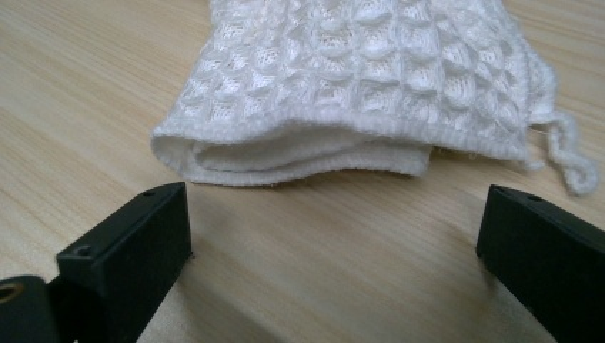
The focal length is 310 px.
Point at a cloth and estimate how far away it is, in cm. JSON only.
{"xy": [357, 92], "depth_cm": 8.0}
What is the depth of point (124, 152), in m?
0.113
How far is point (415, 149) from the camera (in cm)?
9.4
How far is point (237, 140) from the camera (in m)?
0.086
